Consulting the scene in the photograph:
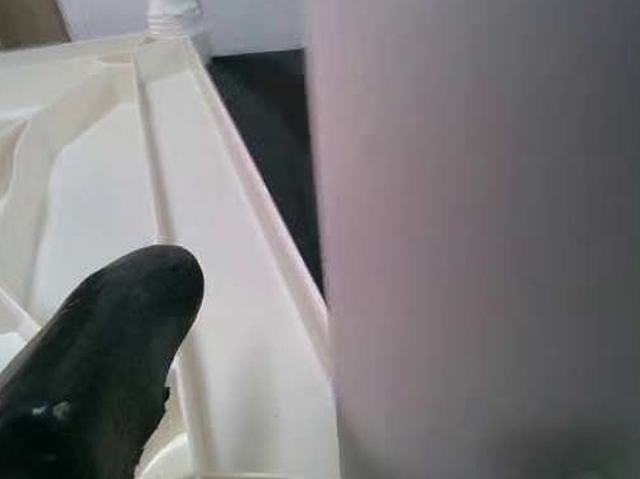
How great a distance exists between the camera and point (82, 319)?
6.9 centimetres

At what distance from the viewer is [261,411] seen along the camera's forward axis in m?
0.142

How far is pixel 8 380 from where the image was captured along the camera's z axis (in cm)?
7.5

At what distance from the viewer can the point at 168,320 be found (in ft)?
0.261

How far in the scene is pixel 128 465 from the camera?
70 millimetres

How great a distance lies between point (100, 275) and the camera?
98 mm

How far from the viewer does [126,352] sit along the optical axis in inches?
2.63
